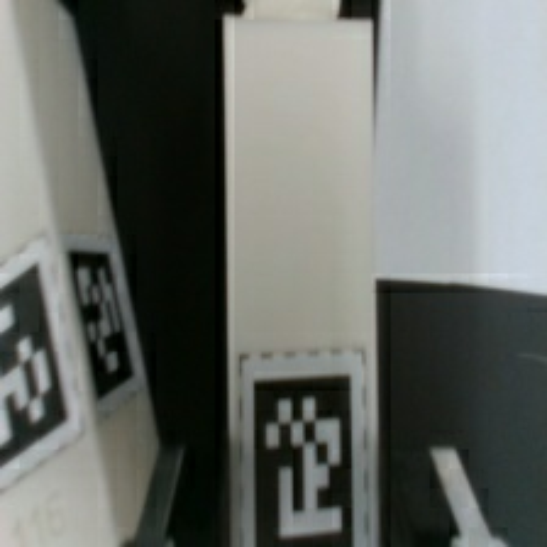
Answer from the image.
**Question:** Along the viewing direction, how far away is pixel (440, 128) in cm? Reply in plain English.
**Answer:** The distance between the camera and pixel (440, 128) comes out to 10.6 cm.

**Question:** Tell me how far it is between pixel (201, 201) and pixel (169, 355). (Unit: cm) Reply in plain English.
**Answer:** A string stretched from pixel (201, 201) to pixel (169, 355) would measure 2.6 cm.

**Question:** Checking: how far is pixel (389, 123) from my camera right now in cm? Reply in plain English.
**Answer:** The estimated depth of pixel (389, 123) from the camera is 10.7 cm.

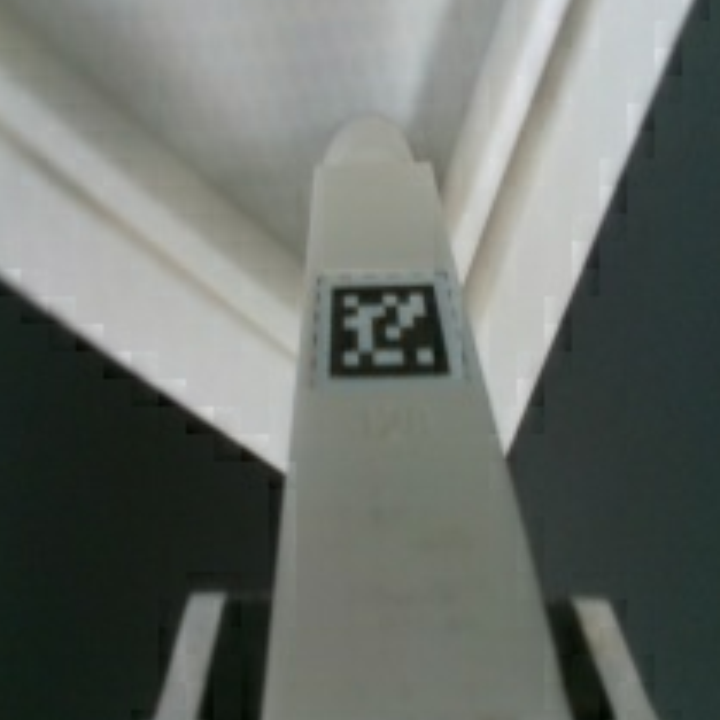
**Question:** Along the viewing direction, how far away is pixel (487, 111) in cm? Reply in plain English.
**Answer:** The distance between the camera and pixel (487, 111) comes out to 15.6 cm.

**Question:** Tell me how far it is between pixel (614, 246) and pixel (218, 160). (Unit: cm) Reply in plain English.
**Answer:** A string stretched from pixel (614, 246) to pixel (218, 160) would measure 13.0 cm.

**Question:** Checking: how far is pixel (614, 246) from my camera right now in cm? Reply in plain English.
**Answer:** The estimated depth of pixel (614, 246) from the camera is 18.1 cm.

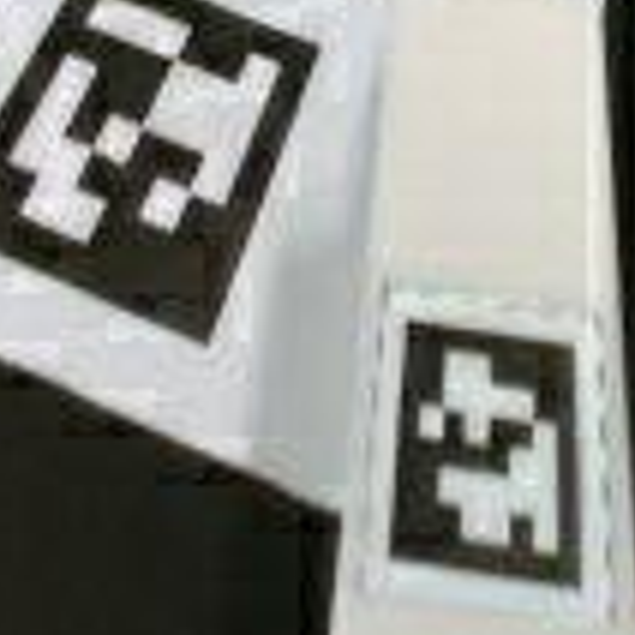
**Question:** Along the viewing direction, how far away is pixel (350, 224) in cm? Reply in plain English.
**Answer:** The distance between the camera and pixel (350, 224) comes out to 16.0 cm.

**Question:** Tell me how far it is between pixel (596, 446) and pixel (326, 140). (Unit: cm) Reply in plain English.
**Answer:** A string stretched from pixel (596, 446) to pixel (326, 140) would measure 8.1 cm.

**Question:** Checking: how far is pixel (596, 446) from my camera right now in cm? Reply in plain English.
**Answer:** The estimated depth of pixel (596, 446) from the camera is 9.7 cm.

